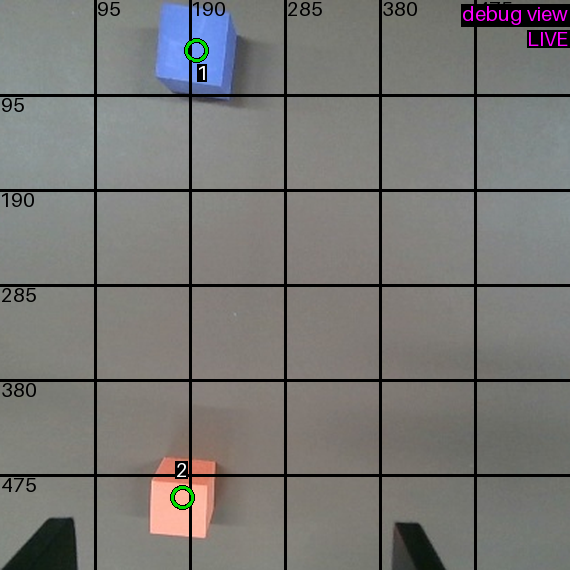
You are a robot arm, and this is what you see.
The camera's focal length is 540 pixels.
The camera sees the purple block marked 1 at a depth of 464 mm.
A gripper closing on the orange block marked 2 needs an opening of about 66 mm.
